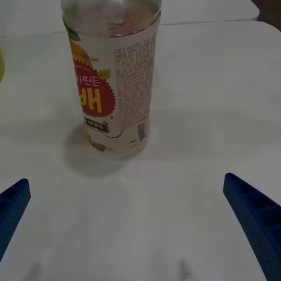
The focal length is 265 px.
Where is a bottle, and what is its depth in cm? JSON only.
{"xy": [112, 27], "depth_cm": 15.7}
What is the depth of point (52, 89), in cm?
32.7
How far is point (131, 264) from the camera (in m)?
0.195
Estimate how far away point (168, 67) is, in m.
0.358
